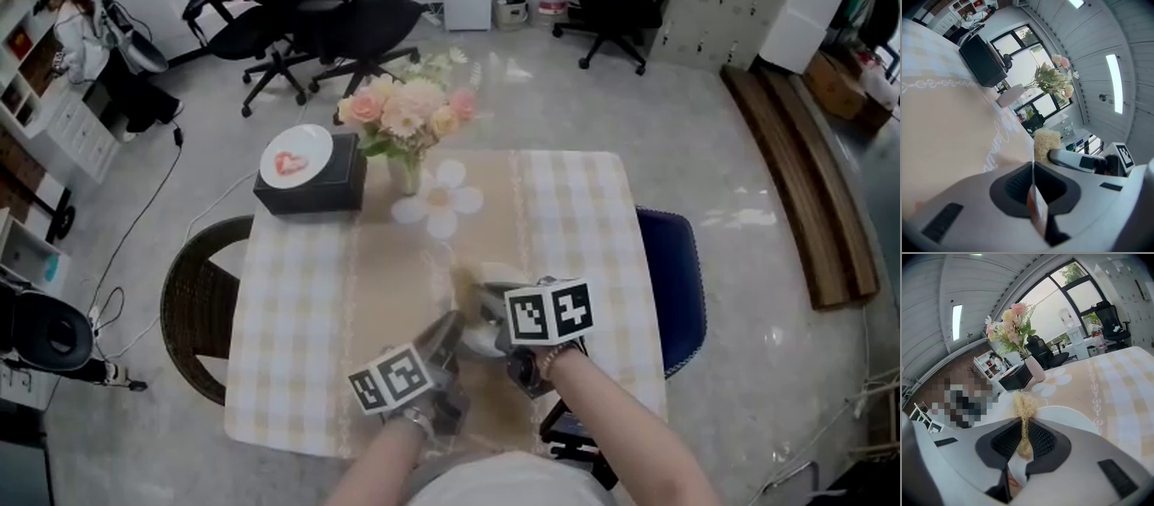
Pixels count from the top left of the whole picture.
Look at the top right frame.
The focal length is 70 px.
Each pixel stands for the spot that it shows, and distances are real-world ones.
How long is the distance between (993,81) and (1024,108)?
2.310 meters

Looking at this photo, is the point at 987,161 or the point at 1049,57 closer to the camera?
the point at 987,161

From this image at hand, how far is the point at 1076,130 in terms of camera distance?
2.665 metres

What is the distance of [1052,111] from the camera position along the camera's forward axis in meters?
2.722

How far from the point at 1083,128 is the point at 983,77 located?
3520mm

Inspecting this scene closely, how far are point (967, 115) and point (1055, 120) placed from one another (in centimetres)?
247.4

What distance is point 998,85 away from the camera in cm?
199.2

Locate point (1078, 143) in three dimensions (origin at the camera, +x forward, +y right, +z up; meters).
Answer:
(2.780, 2.214, -0.776)

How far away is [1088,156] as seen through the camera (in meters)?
0.088

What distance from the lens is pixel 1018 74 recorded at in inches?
81.98

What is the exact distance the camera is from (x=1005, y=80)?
6.870 feet

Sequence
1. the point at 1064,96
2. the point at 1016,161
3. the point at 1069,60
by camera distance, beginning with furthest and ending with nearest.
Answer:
the point at 1069,60 > the point at 1064,96 > the point at 1016,161

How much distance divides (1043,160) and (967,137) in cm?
12.6

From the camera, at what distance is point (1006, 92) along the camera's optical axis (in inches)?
11.05

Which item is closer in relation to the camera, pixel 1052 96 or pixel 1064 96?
pixel 1064 96

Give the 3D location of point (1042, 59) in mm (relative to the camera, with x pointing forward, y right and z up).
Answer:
(1961, 450, 2228)

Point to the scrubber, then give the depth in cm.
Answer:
(1047, 140), 13.3 cm

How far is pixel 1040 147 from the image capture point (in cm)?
12.9
